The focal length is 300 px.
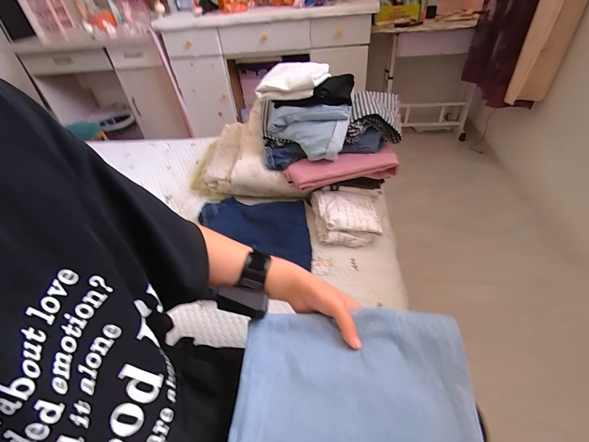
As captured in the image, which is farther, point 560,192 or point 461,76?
point 461,76

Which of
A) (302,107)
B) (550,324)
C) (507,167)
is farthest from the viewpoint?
(507,167)

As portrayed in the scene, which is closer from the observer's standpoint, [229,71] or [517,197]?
[517,197]

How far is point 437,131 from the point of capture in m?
1.93

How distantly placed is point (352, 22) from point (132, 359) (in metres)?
1.70

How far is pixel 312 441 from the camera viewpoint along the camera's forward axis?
12.47 inches

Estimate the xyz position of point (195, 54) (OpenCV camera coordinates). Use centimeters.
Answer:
(-52.0, -87.7, 159.2)

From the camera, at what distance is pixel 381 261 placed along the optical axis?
688 millimetres

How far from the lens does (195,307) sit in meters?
0.62

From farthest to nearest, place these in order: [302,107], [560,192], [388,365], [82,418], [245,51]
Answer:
[245,51], [560,192], [302,107], [388,365], [82,418]

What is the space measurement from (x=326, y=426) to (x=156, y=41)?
192.5cm

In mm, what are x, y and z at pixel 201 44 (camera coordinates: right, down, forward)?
(-479, -906, 1551)

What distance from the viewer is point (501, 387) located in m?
0.88

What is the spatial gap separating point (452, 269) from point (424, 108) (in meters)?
1.19

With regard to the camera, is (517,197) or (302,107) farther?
(517,197)

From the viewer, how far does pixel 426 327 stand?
14.48 inches

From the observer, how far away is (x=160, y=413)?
27.3 centimetres

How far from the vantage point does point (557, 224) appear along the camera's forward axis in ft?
4.01

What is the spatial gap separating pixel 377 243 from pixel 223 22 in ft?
4.90

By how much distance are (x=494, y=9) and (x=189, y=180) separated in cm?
167.5

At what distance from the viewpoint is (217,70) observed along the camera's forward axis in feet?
5.46

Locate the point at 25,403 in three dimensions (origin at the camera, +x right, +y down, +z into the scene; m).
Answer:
(-0.157, 0.106, 0.176)

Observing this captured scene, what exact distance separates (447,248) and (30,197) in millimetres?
1267
